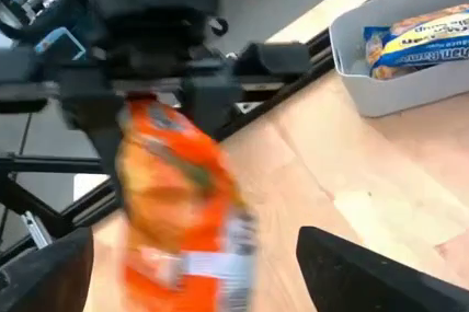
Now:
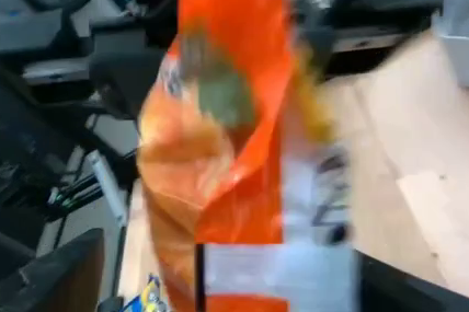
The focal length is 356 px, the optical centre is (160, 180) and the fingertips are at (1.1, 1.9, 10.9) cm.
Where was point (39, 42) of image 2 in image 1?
[14, 75]
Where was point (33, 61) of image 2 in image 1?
[1, 84]
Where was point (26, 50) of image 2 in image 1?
[2, 81]
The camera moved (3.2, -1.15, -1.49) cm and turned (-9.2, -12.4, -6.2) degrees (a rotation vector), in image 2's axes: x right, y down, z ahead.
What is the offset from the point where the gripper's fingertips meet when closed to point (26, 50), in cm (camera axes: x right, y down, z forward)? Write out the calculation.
Same point in image 1: (2, 81)
Lens distortion: small
Without the rotation = (2, 81) rotated by (9.2, 12.4, 6.2) degrees = (95, 12)
Disparity in x = 95 - 26 = 69 px
Pixels from centre = 95 - 160 = -65 px
Depth = (focal length × move right - pixels from centre × move ahead) / disparity = (356 × 3.2 - (-65) × (-1.49)) / 69 = (1139.2 - 96.85) / 69 = 1042.35 / 69 = 15.1 cm
Right of the camera = (x - centre x) × depth / focal length = (26 - 160) × 15.1 / 356 = -5.7 cm
Down from the camera = (y - centre y) × depth / focal length = (50 - 180) × 15.1 / 356 = -5.5 cm
Offset = (right, down, depth) - fingertips = (-5.7, -5.5, 15.1) - (1.1, 1.9, 10.9) = (-6.8, -7.4, 4.2) cm
Between the fingers? no
